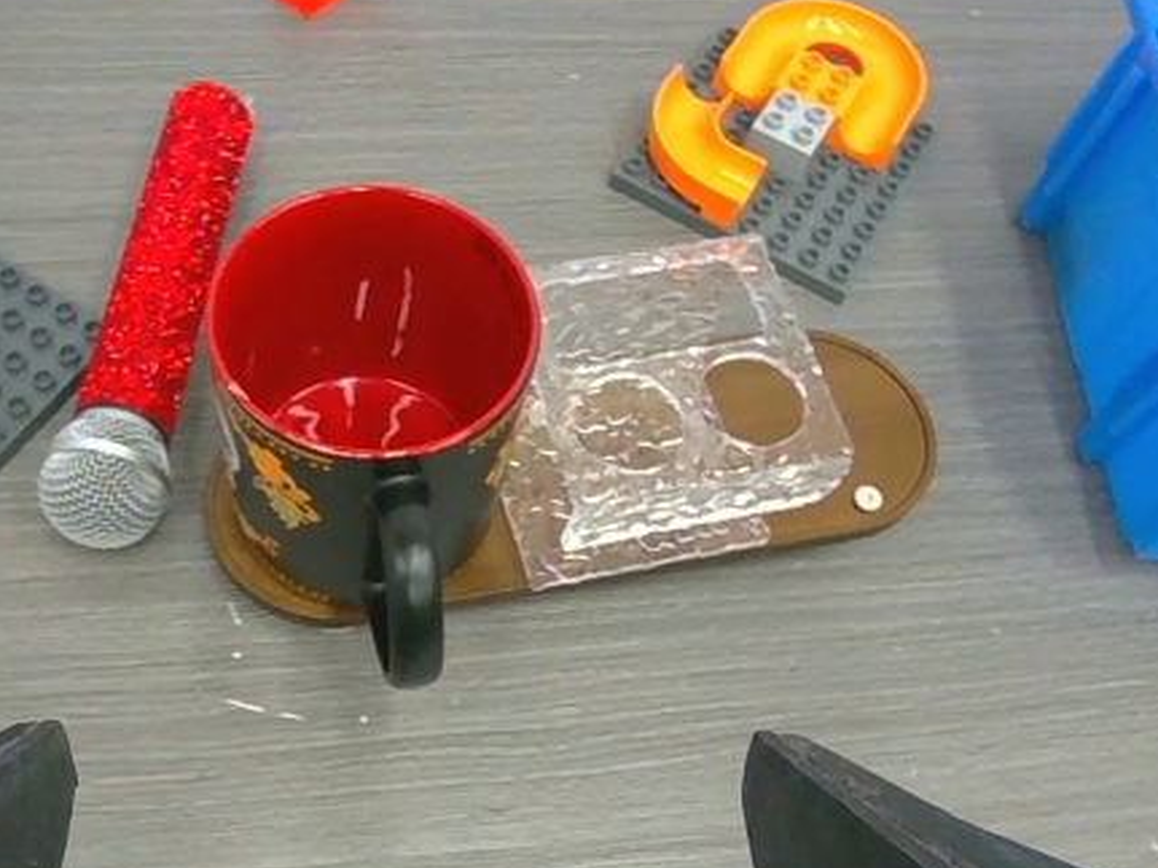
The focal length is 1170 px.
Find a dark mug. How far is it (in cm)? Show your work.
Location: (372, 321)
Edge pixels: (301, 594), (408, 191)
Size in the image = √((408 − 301)² + (594 − 191)²) = 417 px
Real size ≈ 14.4 cm
Distance = focal length × real size / size in the image = 1170 × 14.4 / 417 = 40.4 cm
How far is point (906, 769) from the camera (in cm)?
45.9
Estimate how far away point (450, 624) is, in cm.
46.9
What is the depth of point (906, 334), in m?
0.549
